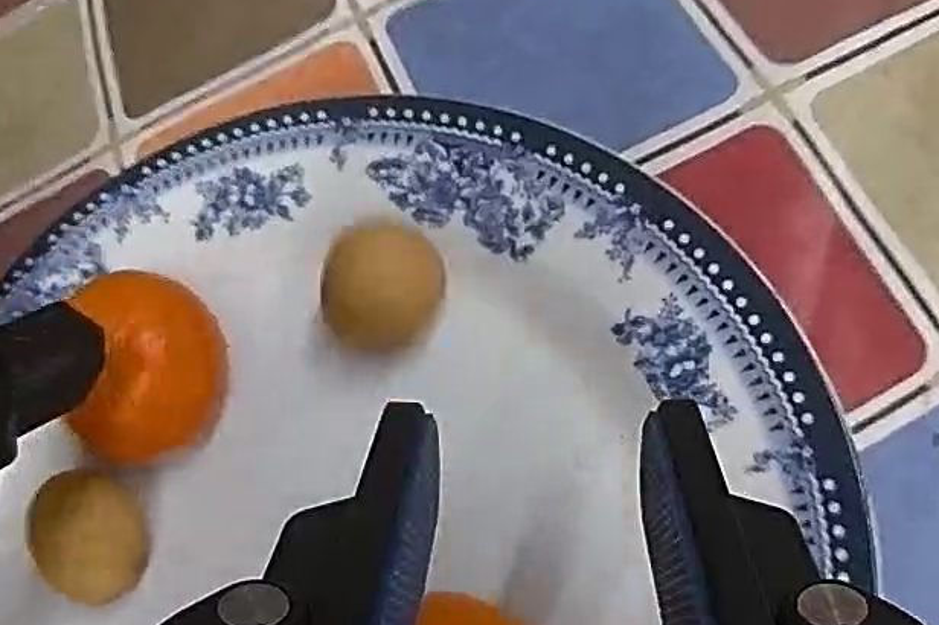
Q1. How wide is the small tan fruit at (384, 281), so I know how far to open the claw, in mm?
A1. 25 mm

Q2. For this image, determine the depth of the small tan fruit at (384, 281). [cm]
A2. 18.1 cm

